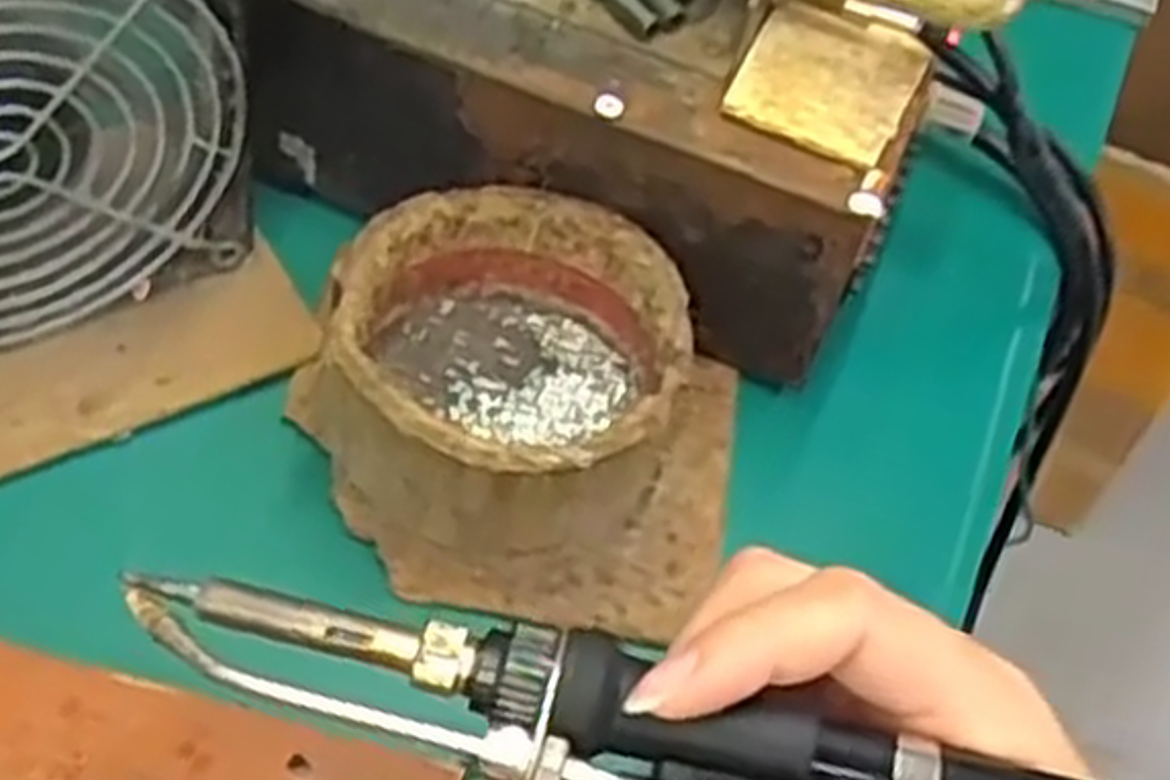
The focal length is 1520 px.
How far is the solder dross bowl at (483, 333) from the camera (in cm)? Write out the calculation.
Edges: (322, 333), (693, 333)
True span ≈ 8.8 cm
Apparent span = 693 - 322 = 371 px
Distance from the camera = focal length × true span / apparent span = 1520 × 8.8 / 371 = 36.1 cm
